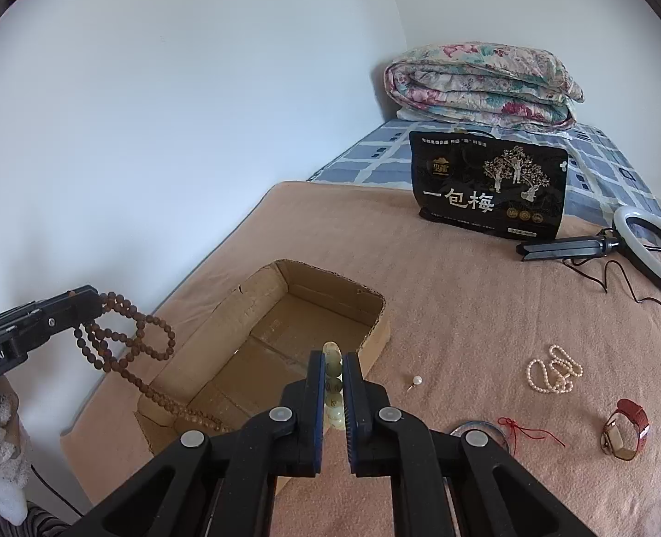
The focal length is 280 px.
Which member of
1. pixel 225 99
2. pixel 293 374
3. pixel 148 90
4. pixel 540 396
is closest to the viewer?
pixel 540 396

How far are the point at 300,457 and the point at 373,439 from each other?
0.022 meters

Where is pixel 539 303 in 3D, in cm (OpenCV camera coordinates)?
(26.1, 3.9, 28.2)

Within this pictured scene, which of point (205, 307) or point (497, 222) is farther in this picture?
point (205, 307)

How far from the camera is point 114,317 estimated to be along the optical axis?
389mm

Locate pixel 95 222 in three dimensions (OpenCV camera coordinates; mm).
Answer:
(-378, -81, 338)

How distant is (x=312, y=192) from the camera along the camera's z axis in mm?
596

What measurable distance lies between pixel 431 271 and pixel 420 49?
2.976ft

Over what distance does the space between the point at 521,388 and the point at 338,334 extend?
0.213 metres

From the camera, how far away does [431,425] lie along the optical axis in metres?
0.222

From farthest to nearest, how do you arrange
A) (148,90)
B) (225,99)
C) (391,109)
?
1. (391,109)
2. (225,99)
3. (148,90)

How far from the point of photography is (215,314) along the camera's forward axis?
0.314 meters

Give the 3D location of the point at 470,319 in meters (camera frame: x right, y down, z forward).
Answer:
(0.162, 0.057, 0.296)

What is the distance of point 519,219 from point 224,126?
21.91 inches

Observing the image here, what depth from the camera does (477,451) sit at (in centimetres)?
5.8

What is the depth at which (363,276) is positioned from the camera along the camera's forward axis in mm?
389

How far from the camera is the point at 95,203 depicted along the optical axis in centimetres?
33.0

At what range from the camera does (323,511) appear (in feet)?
0.595

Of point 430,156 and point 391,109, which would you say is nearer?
point 430,156

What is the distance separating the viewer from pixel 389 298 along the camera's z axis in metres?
0.350

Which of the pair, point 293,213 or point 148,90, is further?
point 293,213

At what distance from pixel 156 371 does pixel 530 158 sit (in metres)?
0.601

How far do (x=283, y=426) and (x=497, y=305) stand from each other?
313 mm
